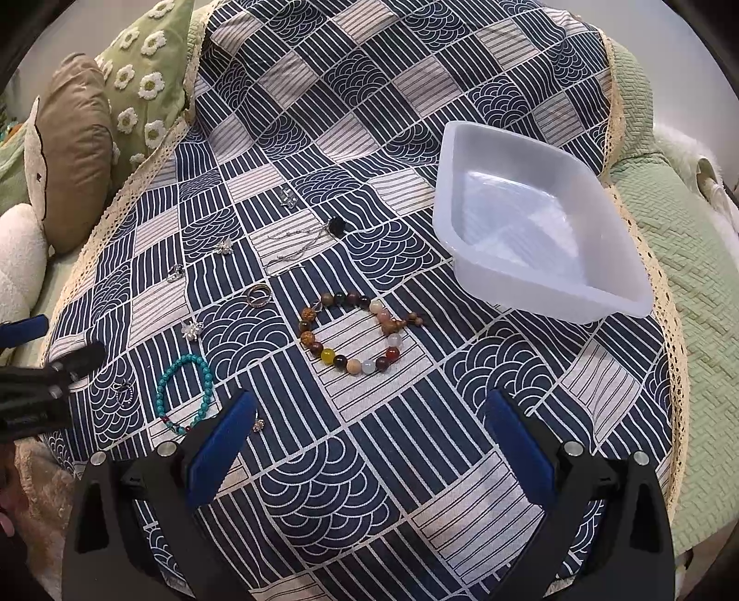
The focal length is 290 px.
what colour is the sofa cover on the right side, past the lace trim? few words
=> light green
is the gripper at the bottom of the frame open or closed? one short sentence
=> The gripper is open.
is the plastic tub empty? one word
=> Yes
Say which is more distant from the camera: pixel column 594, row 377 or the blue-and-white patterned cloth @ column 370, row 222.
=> the blue-and-white patterned cloth @ column 370, row 222
